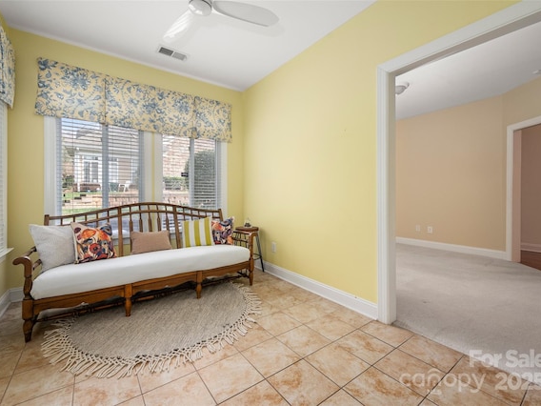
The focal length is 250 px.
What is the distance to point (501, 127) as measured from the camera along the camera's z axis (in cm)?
426

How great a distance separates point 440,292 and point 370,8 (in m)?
2.99

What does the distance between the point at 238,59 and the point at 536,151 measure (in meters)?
5.96

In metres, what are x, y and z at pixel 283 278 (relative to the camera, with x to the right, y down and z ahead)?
(0.16, 1.01, 3.29)

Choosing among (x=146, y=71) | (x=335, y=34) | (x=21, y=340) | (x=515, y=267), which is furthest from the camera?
(x=515, y=267)

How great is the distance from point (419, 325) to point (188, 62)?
150 inches

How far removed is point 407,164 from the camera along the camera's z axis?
220 inches

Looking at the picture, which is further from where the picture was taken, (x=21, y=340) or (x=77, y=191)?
(x=77, y=191)

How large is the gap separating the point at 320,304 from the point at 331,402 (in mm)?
1224

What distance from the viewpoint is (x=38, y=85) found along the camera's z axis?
2519 millimetres

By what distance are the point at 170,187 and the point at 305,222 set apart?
6.27 feet

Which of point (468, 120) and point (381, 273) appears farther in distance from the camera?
point (468, 120)

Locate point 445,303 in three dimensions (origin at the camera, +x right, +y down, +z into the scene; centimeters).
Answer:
(176, 101, 254)

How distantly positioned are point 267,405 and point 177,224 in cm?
236

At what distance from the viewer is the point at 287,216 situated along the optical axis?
3.27 meters

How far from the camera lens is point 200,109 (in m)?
3.57

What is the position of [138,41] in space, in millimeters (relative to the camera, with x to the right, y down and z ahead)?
(-1473, -1798, 2692)

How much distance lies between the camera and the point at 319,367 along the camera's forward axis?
5.26 ft

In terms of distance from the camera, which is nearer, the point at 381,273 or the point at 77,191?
the point at 381,273

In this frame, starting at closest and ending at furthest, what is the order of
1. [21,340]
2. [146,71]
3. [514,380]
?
[514,380]
[21,340]
[146,71]

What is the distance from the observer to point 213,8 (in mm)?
1927

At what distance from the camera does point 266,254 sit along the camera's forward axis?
3.63m

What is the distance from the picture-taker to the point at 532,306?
8.22ft
